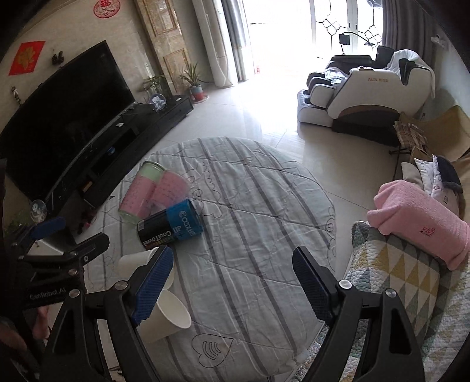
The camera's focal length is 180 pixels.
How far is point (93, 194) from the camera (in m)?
1.31
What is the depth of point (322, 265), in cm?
26.1
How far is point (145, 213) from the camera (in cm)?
34.5
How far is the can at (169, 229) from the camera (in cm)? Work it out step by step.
Actual span ≈ 5.7 cm
Endpoints: (161, 211), (175, 241)
Apparent span = √((175 − 161)² + (241 − 211)²) = 33 px
Distance from the camera = focal length × actual span ÷ apparent span = 180 × 5.7 ÷ 33 = 31.1 cm
